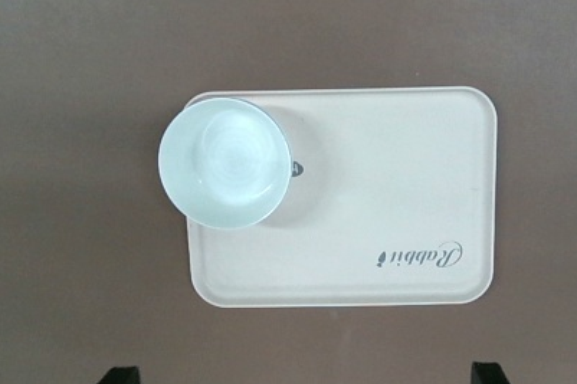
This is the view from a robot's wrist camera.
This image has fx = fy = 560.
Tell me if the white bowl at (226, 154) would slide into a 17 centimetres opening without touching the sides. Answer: Yes.
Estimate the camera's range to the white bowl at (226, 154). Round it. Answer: 53 centimetres.
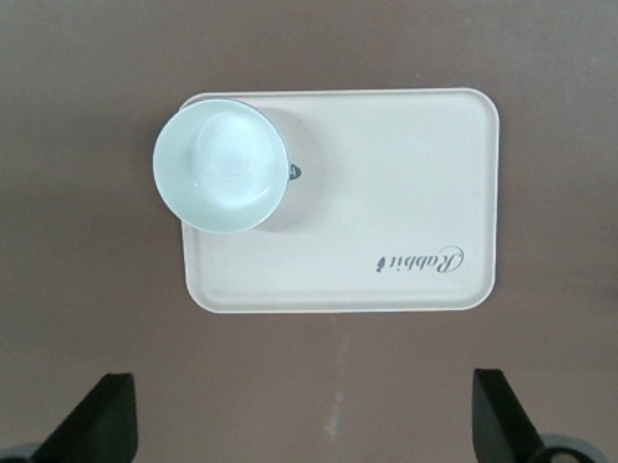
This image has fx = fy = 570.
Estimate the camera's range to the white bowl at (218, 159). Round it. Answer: 53 centimetres.
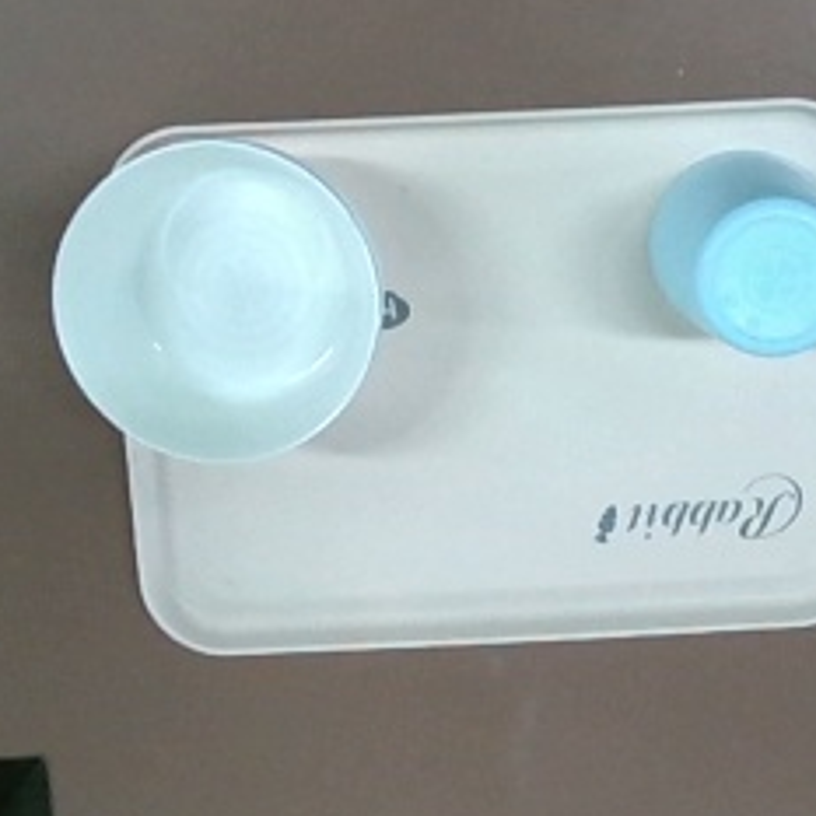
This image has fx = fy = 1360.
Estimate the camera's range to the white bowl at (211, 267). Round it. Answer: 53 centimetres.
